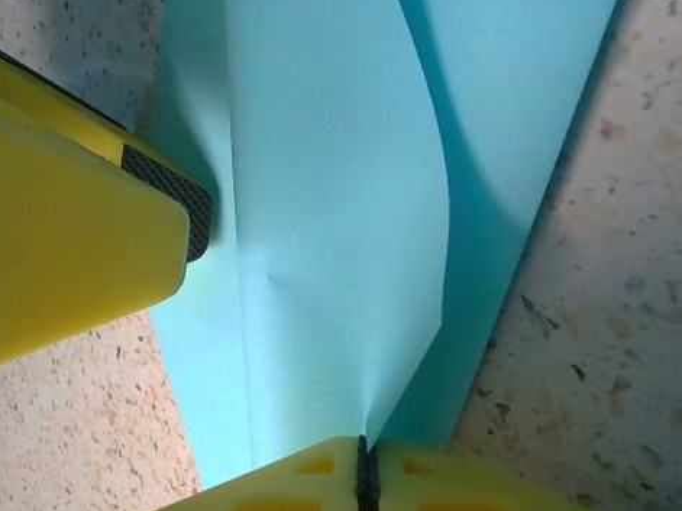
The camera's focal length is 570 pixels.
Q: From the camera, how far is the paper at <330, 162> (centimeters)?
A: 9.4 centimeters, roughly.
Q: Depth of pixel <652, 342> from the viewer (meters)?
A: I'd estimate 0.070 meters.
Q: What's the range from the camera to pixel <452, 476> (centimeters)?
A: 7.5 centimeters.
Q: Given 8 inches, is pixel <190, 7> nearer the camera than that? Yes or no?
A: Yes
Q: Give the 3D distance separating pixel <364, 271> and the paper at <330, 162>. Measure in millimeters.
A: It comes to 19 millimeters.
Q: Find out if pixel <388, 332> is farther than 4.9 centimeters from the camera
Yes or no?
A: Yes
